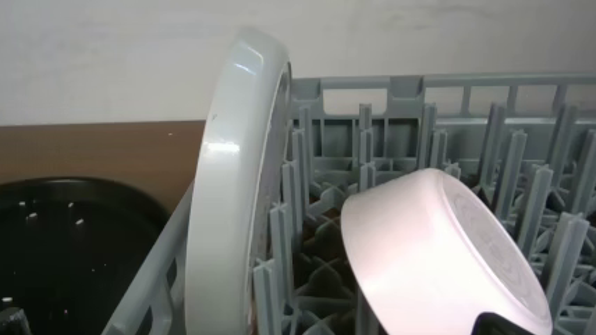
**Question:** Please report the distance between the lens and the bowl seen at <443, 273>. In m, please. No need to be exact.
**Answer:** Roughly 0.21 metres.

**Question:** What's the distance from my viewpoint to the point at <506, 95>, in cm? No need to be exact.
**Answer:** Roughly 47 centimetres.

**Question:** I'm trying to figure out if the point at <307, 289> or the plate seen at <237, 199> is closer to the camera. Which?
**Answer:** The plate seen at <237, 199>.

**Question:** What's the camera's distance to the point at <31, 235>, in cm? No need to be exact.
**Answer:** Roughly 41 centimetres.

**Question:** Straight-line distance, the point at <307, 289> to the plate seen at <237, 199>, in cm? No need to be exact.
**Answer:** Roughly 14 centimetres.

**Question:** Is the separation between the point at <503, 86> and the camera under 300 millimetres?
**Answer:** No.

